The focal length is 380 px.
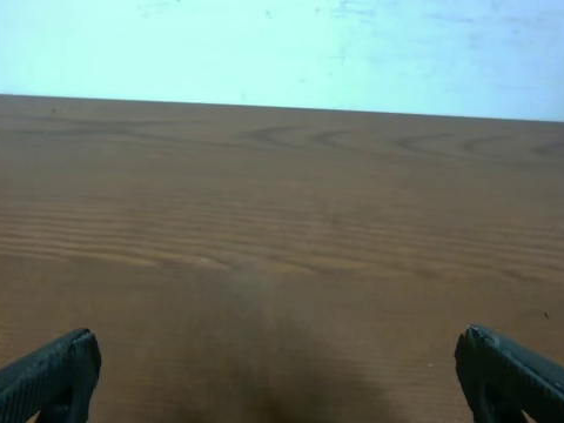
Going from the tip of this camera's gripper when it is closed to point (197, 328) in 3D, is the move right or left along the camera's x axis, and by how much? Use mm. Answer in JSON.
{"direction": "left", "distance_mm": 60}

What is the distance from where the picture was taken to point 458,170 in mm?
477

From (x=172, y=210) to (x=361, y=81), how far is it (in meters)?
0.362

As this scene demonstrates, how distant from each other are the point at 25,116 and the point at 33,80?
0.087 m

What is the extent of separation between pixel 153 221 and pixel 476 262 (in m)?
0.306

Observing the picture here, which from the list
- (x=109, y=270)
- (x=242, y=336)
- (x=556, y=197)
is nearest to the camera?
(x=242, y=336)

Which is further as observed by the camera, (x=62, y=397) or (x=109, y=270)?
(x=109, y=270)

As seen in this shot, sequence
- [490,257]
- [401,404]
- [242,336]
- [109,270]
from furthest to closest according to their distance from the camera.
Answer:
[490,257] → [109,270] → [242,336] → [401,404]

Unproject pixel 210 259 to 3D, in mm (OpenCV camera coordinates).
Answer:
(-63, 42, 335)

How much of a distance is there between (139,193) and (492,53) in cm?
52.6

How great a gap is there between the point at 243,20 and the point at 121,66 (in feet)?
0.654

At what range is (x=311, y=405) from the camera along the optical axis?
238 mm

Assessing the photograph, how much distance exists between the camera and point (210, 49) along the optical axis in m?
0.557

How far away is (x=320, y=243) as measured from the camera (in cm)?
35.8

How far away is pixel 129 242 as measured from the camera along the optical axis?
0.347 metres

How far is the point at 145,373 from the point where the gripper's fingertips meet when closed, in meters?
0.192

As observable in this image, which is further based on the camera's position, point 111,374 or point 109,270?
point 109,270

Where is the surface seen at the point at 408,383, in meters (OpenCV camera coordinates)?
(0.084, 0.115, 0.253)

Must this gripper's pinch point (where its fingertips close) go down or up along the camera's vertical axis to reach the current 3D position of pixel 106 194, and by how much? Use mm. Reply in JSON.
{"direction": "up", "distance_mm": 52}

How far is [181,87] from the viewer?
1.940 ft

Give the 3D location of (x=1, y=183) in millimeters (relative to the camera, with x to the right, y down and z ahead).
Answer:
(-305, -30, 408)

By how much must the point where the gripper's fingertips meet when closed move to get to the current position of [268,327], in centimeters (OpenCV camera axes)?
(-0.8, 5.2, 18.8)

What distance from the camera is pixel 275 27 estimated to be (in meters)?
0.538

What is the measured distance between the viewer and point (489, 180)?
463 millimetres

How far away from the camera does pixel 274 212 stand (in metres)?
0.392

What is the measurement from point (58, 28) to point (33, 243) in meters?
0.370

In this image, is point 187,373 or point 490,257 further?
point 490,257
